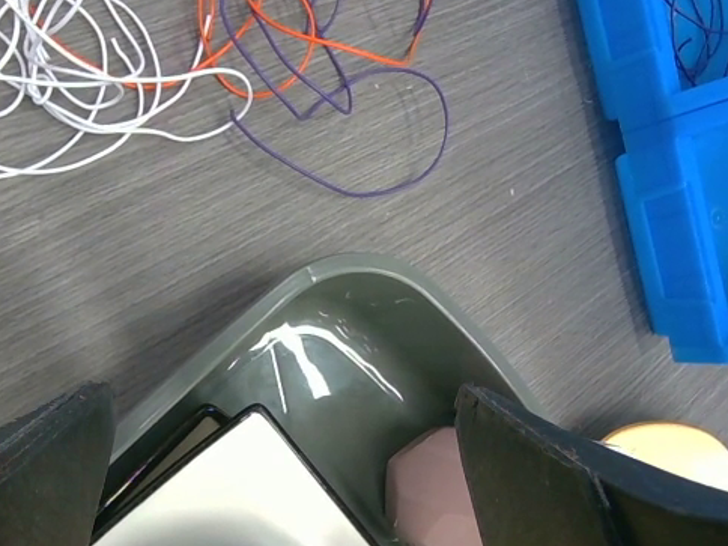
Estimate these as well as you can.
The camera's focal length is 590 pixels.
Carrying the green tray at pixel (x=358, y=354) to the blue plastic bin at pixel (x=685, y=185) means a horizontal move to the right in the frame.
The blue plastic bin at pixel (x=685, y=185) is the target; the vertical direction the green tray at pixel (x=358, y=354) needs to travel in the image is up.
